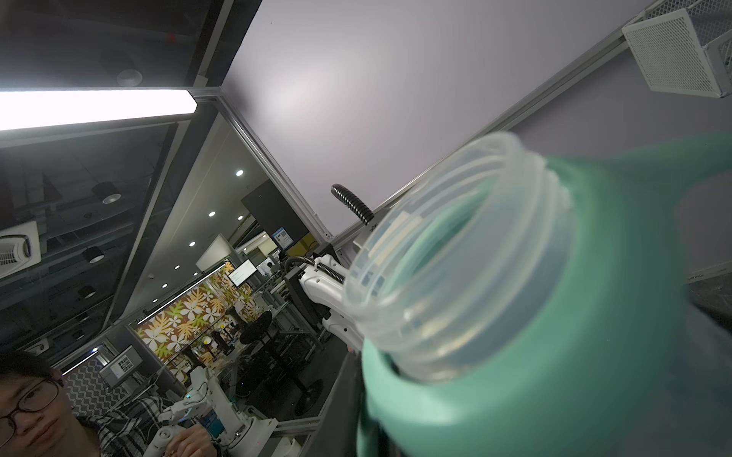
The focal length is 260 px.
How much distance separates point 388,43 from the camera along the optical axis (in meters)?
0.556

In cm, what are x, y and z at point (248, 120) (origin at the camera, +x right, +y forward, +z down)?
(-36.6, 78.5, -29.2)

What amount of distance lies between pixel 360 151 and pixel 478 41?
332 mm

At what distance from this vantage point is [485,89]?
1.695ft

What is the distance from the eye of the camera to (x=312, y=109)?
685 mm

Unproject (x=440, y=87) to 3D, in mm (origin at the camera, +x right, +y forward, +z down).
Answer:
(154, 547, -269)

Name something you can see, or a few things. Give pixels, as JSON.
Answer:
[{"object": "ring", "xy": [594, 336]}]

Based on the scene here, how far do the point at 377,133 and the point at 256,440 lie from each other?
959 millimetres

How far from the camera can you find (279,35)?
0.644 metres

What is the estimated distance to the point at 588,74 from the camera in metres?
0.439

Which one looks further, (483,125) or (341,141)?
(341,141)

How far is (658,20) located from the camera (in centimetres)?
31.7

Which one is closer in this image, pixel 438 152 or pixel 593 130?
pixel 593 130

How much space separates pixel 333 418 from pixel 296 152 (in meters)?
0.763

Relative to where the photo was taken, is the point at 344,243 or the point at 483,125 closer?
the point at 483,125

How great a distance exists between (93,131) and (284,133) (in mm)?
406

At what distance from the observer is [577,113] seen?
46.0 cm

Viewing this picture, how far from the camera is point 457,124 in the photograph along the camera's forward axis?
1.840 feet
